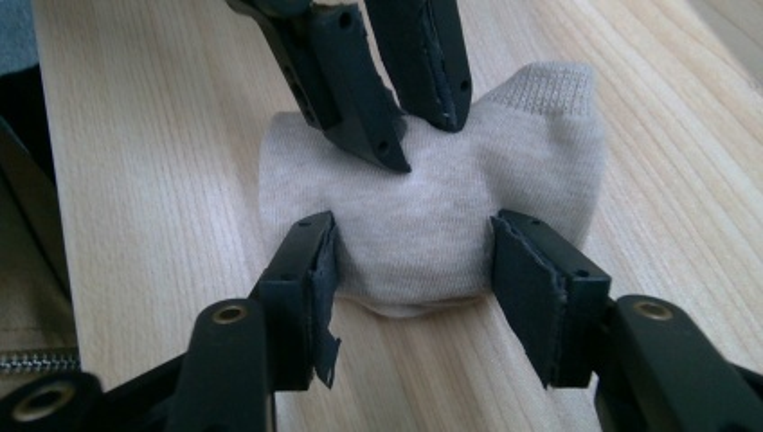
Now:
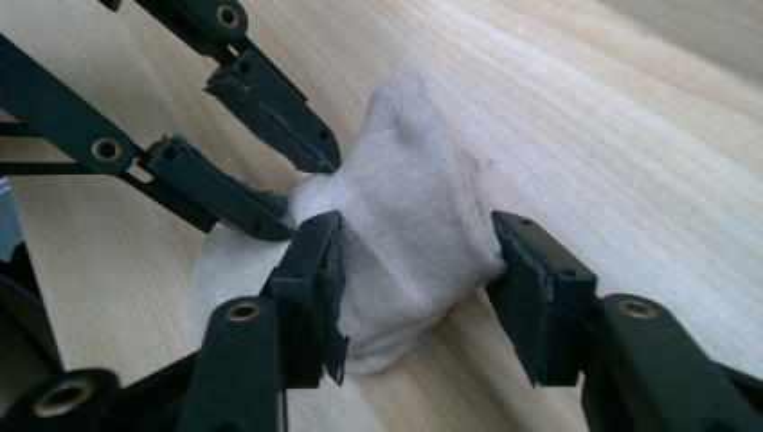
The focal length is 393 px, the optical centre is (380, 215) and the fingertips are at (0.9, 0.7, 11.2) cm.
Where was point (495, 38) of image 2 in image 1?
[608, 37]
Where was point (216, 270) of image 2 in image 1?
[290, 180]
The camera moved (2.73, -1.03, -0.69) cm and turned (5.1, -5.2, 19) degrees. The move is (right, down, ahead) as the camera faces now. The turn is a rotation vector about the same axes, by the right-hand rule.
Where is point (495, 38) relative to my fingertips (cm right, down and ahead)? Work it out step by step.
Match in image 1: (608, 37)
Lens distortion: small
Corrected for the turn = (608, 37) rotated by (-5.1, 5.2, -19) degrees = (579, 0)
Disparity in x = 579 - 495 = 84 px
Pixels from centre = 579 - 380 = 199 px
Depth = (focal length * move right - pixels from centre * move ahead) / disparity = (393 * 2.73 - 199 * (-0.69)) / 84 = (1072.89 - (-137.31)) / 84 = 1210.2 / 84 = 14.4 cm
Right of the camera = (x - centre x) * depth / focal length = (495 - 380) * 14.4 / 393 = 4.2 cm
Down from the camera = (y - centre y) * depth / focal length = (38 - 215) * 14.4 / 393 = -6.5 cm
Offset = (right, down, depth) - fingertips = (4.2, -6.5, 14.4) - (0.9, 0.7, 11.2) = (3.3, -7.2, 3.2) cm
Is that point where the fingertips would close? no
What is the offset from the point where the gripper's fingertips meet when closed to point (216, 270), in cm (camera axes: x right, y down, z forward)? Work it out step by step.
Match in image 1: (290, 180)
Lens distortion: small
Corrected for the turn = (290, 180) rotated by (-5.1, 5.2, -19) degrees = (326, 240)
Disparity in x = 326 - 216 = 110 px
Pixels from centre = 326 - 380 = -54 px
Depth = (focal length * move right - pixels from centre * move ahead) / disparity = (393 * 2.73 - (-54) * (-0.69)) / 110 = (1072.89 - 37.26) / 110 = 1035.63 / 110 = 9.4 cm
Right of the camera = (x - centre x) * depth / focal length = (216 - 380) * 9.4 / 393 = -3.9 cm
Down from the camera = (y - centre y) * depth / focal length = (270 - 215) * 9.4 / 393 = 1.3 cm
Offset = (right, down, depth) - fingertips = (-3.9, 1.3, 9.4) - (0.9, 0.7, 11.2) = (-4.8, 0.6, -1.8) cm
Is that point where the fingertips would close? maybe
